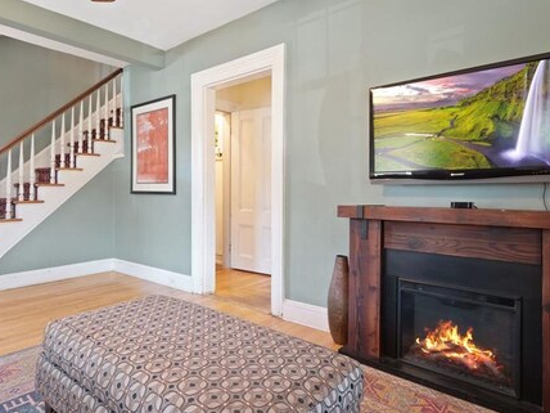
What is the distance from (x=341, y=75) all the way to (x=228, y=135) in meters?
2.58

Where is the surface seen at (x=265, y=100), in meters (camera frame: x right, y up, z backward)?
(-0.15, 1.42, -4.80)

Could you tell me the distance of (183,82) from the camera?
3.90 meters

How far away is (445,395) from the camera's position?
2.14 metres

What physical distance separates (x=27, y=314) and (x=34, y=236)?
134cm

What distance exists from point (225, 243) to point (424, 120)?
3.43 m

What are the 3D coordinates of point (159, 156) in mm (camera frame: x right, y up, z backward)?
(-1393, 607, -4170)

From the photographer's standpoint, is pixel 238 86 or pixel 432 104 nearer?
pixel 432 104

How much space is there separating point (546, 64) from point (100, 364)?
97.0 inches

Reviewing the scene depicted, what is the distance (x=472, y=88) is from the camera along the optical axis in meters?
2.15

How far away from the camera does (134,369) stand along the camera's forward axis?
131cm

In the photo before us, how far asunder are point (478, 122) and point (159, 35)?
308 centimetres

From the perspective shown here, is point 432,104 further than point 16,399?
Yes

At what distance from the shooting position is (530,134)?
2006mm

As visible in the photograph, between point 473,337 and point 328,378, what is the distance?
4.09 ft

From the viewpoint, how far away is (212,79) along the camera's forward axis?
3575 millimetres

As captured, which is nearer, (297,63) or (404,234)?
(404,234)

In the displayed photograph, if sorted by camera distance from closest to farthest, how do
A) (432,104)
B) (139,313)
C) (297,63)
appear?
(139,313) → (432,104) → (297,63)

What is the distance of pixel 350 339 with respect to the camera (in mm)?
2542

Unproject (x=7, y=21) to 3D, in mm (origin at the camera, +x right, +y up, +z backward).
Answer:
(-2287, 1581, -2748)

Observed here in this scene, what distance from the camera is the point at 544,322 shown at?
6.37 ft

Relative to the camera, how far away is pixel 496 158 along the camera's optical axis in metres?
2.11

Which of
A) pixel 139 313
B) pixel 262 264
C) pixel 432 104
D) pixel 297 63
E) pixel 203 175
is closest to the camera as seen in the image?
pixel 139 313
